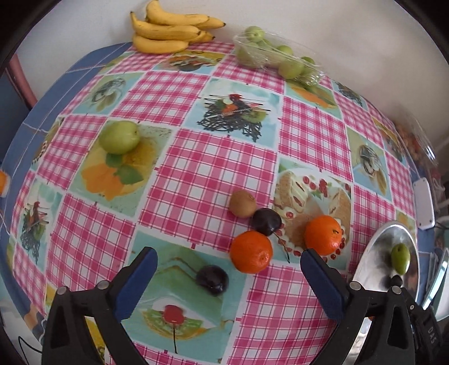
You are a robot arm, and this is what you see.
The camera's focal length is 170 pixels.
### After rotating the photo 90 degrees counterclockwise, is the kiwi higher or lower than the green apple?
higher

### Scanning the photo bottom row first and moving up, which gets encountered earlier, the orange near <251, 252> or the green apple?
the orange

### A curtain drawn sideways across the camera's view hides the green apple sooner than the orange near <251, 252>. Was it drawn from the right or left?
left

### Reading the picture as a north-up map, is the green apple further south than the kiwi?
no

